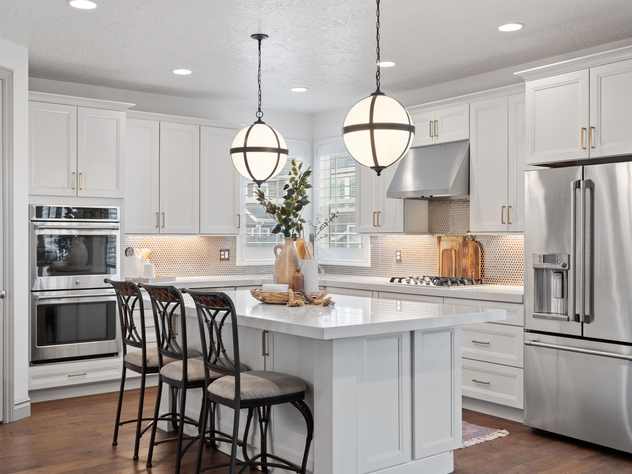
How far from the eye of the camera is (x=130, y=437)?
155 inches

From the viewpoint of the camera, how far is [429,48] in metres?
4.43

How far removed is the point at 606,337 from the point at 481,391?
1152 mm

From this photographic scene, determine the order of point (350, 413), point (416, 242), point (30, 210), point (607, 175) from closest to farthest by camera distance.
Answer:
point (350, 413), point (607, 175), point (30, 210), point (416, 242)

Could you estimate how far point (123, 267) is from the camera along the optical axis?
521cm

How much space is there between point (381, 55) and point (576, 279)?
215cm

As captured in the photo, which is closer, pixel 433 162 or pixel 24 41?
pixel 24 41

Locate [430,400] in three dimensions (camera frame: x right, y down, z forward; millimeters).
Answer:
(584, 833, 3133)

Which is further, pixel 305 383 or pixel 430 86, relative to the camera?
pixel 430 86

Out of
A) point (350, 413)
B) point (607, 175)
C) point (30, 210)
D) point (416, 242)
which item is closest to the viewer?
point (350, 413)

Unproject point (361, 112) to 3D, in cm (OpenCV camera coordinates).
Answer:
(21, -57, 280)

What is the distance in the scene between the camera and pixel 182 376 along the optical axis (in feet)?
10.4

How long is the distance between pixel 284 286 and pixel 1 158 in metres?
2.31

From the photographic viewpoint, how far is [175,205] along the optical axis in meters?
5.75

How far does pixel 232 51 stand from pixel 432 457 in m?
3.10

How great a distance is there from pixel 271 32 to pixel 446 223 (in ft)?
7.91

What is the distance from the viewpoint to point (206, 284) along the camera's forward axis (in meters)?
5.49

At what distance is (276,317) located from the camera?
2.89m

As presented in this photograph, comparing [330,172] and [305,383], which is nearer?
[305,383]

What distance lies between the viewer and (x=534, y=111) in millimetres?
4175

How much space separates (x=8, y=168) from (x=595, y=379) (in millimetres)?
4136

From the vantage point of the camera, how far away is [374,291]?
17.5 ft

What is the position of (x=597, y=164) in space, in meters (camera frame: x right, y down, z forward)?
(1.89, -0.49, 4.12)
